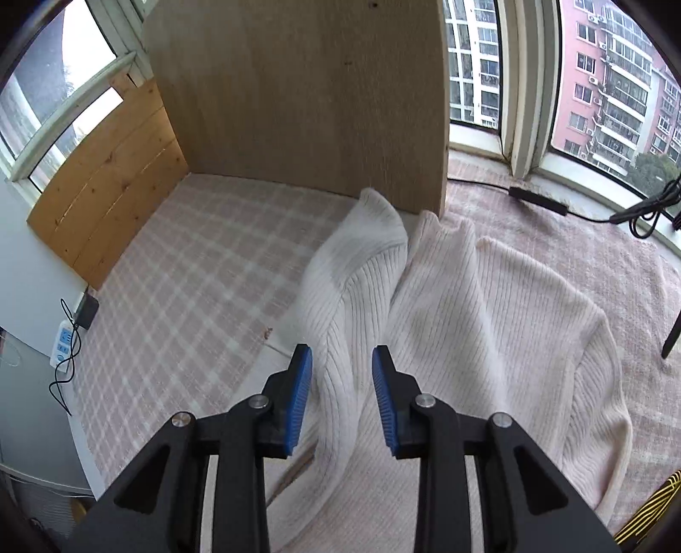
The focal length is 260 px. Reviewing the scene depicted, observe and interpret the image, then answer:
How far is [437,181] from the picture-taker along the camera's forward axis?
0.198 metres

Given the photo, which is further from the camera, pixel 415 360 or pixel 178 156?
pixel 178 156

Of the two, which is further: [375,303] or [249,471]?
[375,303]

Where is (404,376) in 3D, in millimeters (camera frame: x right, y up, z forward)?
(24, -35, 93)

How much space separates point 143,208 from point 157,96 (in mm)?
254

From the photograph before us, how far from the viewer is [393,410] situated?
77 mm

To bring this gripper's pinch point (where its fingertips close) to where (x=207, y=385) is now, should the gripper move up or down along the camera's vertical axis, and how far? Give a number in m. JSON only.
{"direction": "down", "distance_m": 0.057}

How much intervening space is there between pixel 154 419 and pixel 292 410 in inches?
10.01

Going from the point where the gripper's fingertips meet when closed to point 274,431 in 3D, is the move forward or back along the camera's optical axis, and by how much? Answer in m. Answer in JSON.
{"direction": "back", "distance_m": 0.061}

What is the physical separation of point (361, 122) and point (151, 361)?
0.341 m

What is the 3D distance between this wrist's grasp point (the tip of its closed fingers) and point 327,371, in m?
0.021

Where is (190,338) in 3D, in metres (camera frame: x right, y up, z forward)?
(-0.162, -0.057, 0.243)

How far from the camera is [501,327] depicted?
0.550ft

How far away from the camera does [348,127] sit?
0.659ft

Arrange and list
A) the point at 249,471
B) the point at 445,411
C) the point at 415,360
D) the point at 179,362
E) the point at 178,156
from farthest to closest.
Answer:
the point at 178,156
the point at 179,362
the point at 415,360
the point at 445,411
the point at 249,471

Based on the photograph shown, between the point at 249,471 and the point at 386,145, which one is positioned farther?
the point at 386,145

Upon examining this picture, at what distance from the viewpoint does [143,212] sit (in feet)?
1.406

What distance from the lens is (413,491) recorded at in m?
0.126

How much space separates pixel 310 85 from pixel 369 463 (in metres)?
0.303

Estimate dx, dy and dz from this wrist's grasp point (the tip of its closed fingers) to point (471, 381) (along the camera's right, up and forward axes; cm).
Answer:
(8.4, -2.7, 1.9)

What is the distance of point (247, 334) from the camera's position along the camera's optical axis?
22.1 centimetres

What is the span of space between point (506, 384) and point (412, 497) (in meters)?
0.099

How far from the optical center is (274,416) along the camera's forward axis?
0.243ft

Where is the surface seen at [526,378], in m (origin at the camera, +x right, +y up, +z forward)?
(0.131, -0.067, 0.143)

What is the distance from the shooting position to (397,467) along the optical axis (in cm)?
13.8

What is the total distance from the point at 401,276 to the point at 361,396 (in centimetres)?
9.7

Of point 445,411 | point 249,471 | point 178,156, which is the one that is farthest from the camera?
point 178,156
